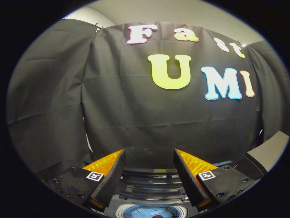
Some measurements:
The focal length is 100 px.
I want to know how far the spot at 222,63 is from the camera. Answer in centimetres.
54.7 cm
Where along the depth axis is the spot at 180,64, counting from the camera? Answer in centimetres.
63.0 cm
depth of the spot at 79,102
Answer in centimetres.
55.6 cm
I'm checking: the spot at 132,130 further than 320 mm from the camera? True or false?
true
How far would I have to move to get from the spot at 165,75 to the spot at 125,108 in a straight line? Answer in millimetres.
382 mm
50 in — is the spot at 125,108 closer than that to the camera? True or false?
true
